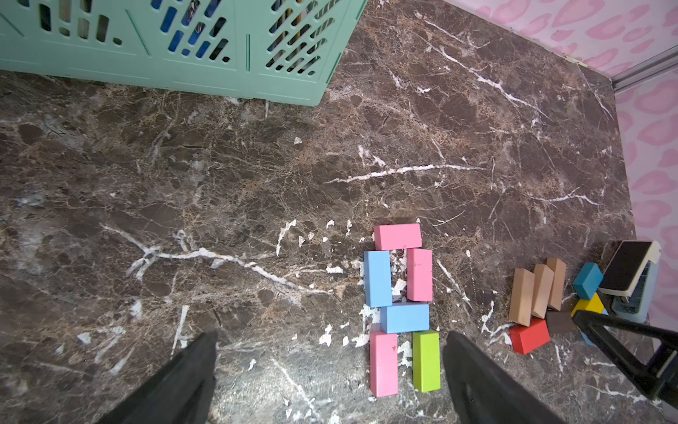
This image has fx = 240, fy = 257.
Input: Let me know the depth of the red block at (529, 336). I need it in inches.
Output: about 13.5 inches
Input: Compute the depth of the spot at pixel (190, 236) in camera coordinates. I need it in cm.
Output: about 23.6 centimeters
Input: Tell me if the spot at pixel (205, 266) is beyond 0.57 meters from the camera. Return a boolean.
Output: false
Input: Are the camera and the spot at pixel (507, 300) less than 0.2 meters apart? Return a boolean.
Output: false
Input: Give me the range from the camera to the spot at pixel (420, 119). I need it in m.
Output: about 0.351 meters
